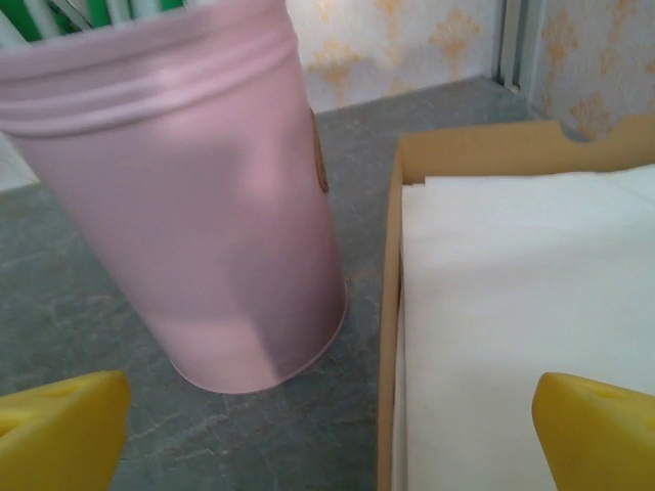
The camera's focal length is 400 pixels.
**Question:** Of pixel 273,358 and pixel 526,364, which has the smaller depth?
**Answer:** pixel 526,364

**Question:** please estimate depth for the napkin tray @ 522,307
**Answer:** 17.1 centimetres

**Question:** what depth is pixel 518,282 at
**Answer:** 18.3 centimetres

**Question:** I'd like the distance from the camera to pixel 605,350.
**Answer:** 14.7 centimetres

